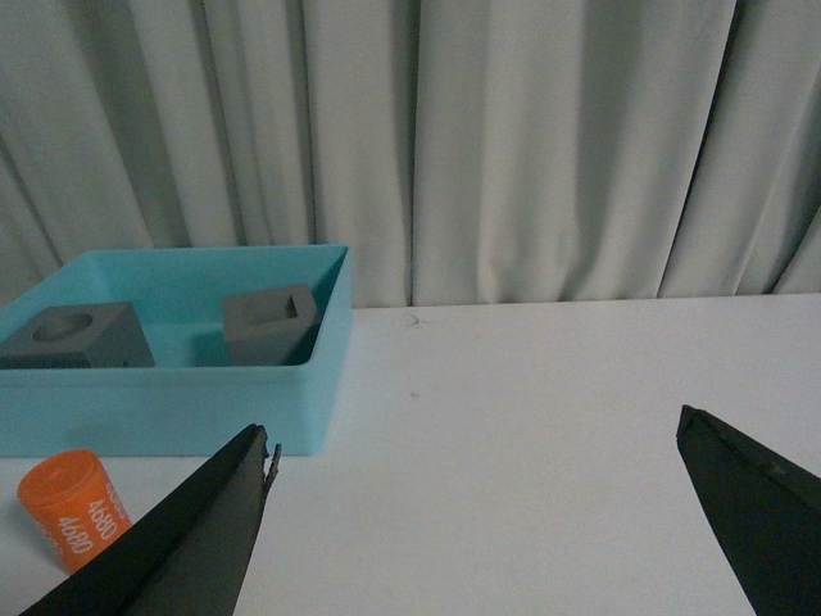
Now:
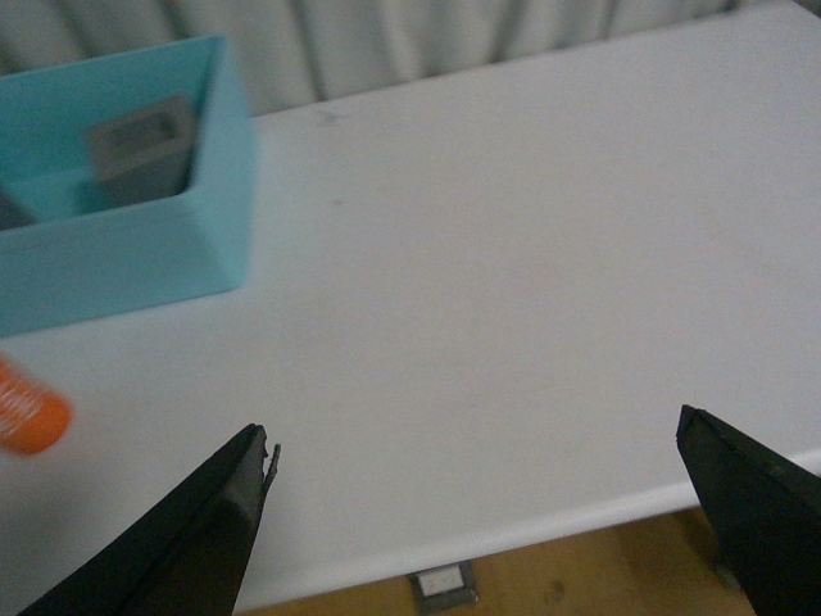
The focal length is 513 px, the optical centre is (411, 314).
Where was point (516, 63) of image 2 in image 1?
[582, 305]
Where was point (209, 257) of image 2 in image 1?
[301, 422]
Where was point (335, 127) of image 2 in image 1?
[419, 330]
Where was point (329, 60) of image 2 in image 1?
[425, 277]
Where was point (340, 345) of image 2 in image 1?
[399, 530]
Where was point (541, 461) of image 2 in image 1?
out of view
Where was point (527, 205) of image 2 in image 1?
[587, 429]
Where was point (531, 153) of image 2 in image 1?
[592, 383]
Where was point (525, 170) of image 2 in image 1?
[586, 396]
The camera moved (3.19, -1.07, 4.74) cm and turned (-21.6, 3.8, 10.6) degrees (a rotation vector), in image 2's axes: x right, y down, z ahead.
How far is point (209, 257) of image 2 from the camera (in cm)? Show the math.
Match in image 1: (301, 422)
Lens distortion: small
Without the rotation = (301, 422) rotated by (21.6, -3.8, -10.6) degrees = (270, 249)
Shift in x = 270 - 209 = 61 px
Pixels from centre = 270 - 411 = -141 px
Depth = (focal length × move right - pixels from centre × move ahead) / shift = (513 × 3.19 - (-141) × 4.74) / 61 = (1636.47 - (-668.34)) / 61 = 2304.81 / 61 = 37.8 cm
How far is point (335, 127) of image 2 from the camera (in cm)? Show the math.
Match in image 1: (419, 330)
Lens distortion: small
Without the rotation = (419, 330) rotated by (21.6, -3.8, -10.6) degrees = (368, 132)
Shift in x = 368 - 335 = 33 px
Pixels from centre = 368 - 411 = -43 px
Depth = (focal length × move right - pixels from centre × move ahead) / shift = (513 × 3.19 - (-43) × 4.74) / 33 = (1636.47 - (-203.82)) / 33 = 1840.29 / 33 = 55.8 cm
